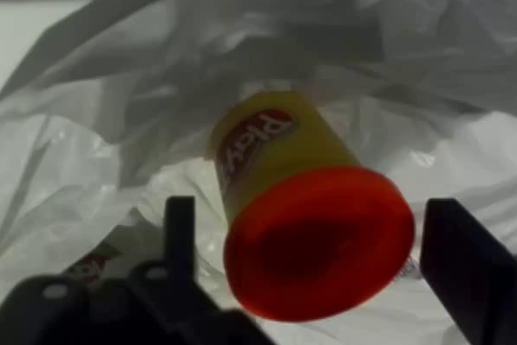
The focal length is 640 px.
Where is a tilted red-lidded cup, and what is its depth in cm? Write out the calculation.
Pixel: (318, 247)
Edge pixels: (300, 94), (329, 317)
Size in the image = sqrt((329 - 300)^2 + (317 - 94)^2) = 225 px
Physical size ≈ 6.6 cm
Depth = focal length * physical size / size in the image = 640 * 6.6 / 225 = 18.8 cm
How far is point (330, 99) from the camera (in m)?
0.202
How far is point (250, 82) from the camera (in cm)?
19.3
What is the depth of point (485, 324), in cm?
13.3
